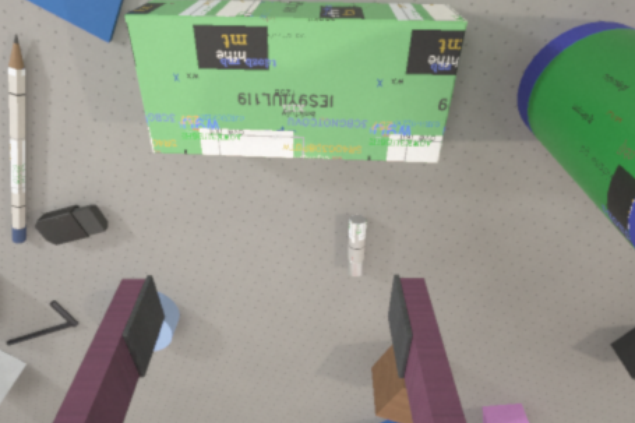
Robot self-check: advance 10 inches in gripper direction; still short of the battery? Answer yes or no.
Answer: No.
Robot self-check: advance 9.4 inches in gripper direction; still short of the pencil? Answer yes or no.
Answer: No.
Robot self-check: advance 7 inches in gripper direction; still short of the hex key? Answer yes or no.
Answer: No.
